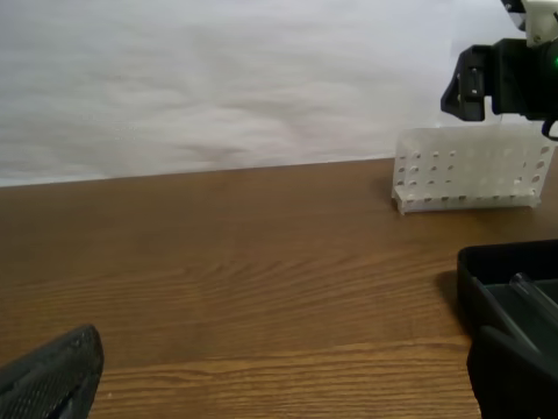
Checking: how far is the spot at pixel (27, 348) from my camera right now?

about 0.33 m

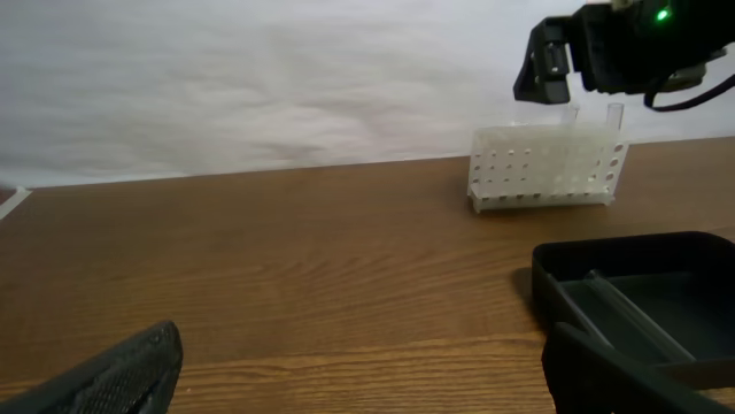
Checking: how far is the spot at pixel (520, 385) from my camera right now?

about 0.27 m

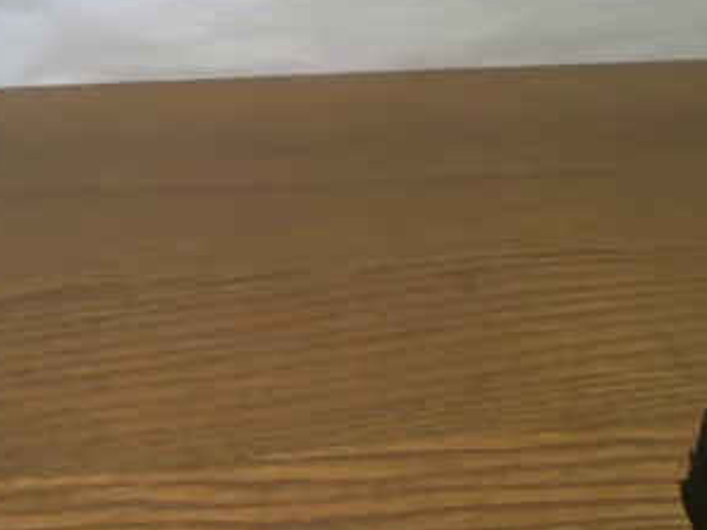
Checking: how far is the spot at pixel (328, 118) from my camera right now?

about 0.56 m

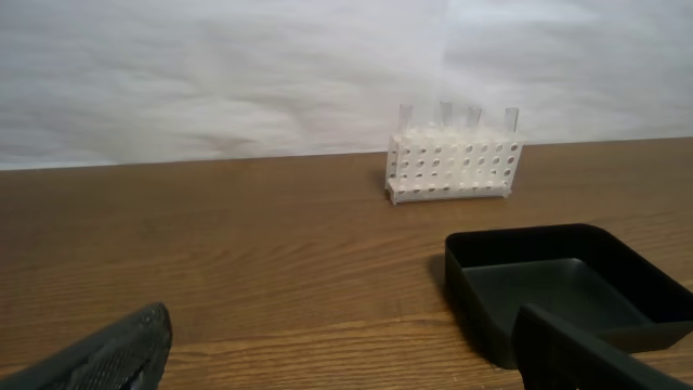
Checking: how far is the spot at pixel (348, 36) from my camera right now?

about 0.54 m

